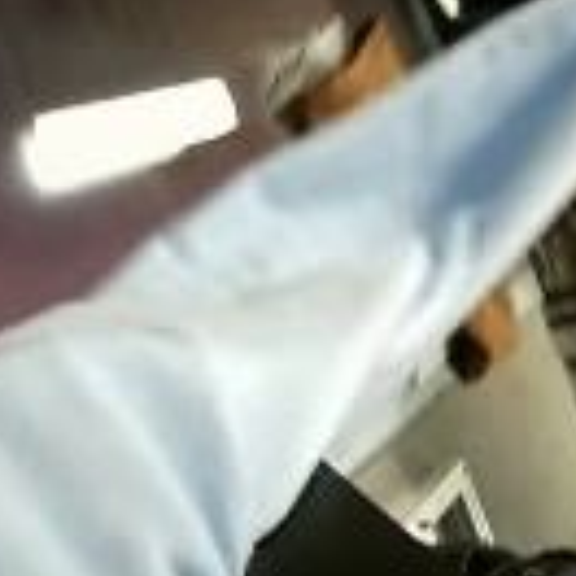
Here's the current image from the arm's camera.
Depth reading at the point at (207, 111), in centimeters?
78.9
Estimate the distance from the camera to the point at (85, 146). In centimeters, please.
67.3
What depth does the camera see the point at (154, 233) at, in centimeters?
70.7
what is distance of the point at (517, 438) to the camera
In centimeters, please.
107.5
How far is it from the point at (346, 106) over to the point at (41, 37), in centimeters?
29.6
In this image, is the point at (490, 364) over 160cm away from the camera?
No.
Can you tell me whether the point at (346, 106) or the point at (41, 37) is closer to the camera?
point at (41, 37)
